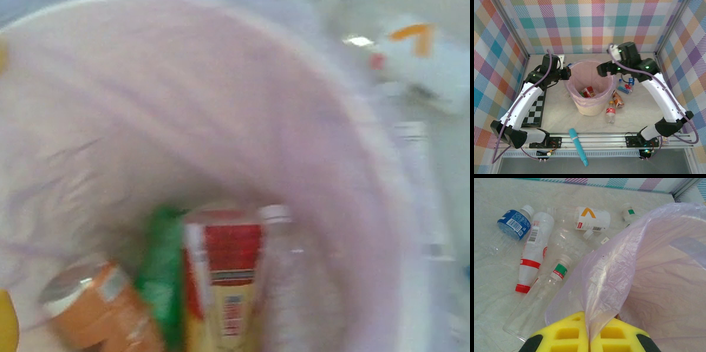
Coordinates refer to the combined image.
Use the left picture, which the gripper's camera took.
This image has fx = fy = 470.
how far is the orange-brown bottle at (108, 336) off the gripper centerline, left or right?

4 inches left

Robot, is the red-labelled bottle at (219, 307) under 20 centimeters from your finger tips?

no

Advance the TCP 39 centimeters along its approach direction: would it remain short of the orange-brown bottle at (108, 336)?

no

